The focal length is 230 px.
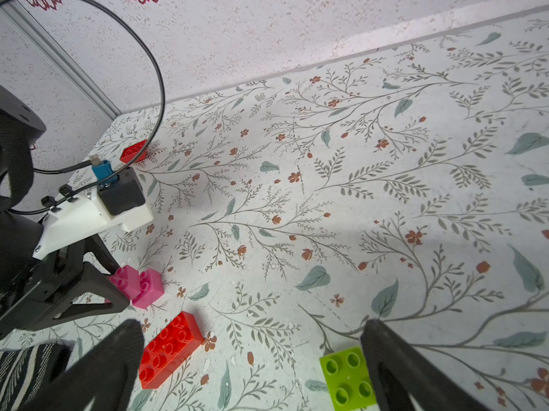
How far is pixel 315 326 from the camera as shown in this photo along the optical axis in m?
0.212

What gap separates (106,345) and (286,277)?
0.605 ft

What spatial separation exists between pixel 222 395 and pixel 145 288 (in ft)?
0.462

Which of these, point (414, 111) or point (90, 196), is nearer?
point (90, 196)

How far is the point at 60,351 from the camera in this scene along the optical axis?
27.3cm

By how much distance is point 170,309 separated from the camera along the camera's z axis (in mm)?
267

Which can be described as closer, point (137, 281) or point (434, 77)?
point (137, 281)

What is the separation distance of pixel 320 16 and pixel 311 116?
189 mm

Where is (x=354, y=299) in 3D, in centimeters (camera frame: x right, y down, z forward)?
(6.9, 7.7, 21.3)

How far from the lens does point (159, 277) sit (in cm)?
28.9

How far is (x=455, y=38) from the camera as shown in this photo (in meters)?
0.339

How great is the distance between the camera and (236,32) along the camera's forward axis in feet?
1.475

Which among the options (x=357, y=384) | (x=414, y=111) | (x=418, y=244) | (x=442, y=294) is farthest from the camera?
(x=414, y=111)

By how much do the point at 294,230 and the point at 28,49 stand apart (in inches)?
31.43

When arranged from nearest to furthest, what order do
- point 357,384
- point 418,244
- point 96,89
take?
point 357,384
point 418,244
point 96,89

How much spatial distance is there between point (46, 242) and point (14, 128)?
8.4 centimetres

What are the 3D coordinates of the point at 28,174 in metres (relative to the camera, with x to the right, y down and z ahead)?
(-0.177, -0.020, 0.149)

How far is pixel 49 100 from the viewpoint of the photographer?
0.564 metres

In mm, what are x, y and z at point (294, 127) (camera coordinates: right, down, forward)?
(28, -112, 357)

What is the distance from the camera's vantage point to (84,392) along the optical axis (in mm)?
60

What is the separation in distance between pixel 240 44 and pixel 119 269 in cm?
44.9

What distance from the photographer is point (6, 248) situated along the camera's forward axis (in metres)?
0.154
